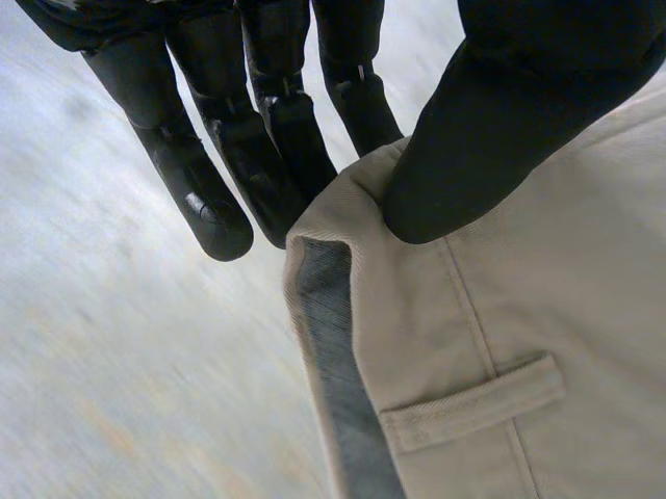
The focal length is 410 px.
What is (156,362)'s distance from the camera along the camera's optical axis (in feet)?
1.650

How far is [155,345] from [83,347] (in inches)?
3.67

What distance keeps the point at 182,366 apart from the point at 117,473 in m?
0.132

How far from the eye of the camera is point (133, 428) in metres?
0.474

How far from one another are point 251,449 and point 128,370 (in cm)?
18.2

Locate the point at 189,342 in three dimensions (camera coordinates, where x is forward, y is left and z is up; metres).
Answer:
(0.510, 0.180, -0.112)

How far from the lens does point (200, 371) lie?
1.628 ft

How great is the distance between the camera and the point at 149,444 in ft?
1.529

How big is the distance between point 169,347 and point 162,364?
0.069 ft

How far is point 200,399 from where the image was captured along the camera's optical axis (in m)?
0.483

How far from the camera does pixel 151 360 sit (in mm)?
504

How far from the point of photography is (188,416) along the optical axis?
0.476 meters

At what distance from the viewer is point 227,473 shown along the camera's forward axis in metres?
0.450

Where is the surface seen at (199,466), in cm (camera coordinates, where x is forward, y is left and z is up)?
(45.5, 15.1, -24.0)

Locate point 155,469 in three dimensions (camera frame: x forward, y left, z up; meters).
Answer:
(0.455, 0.201, -0.244)

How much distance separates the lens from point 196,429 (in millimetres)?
470
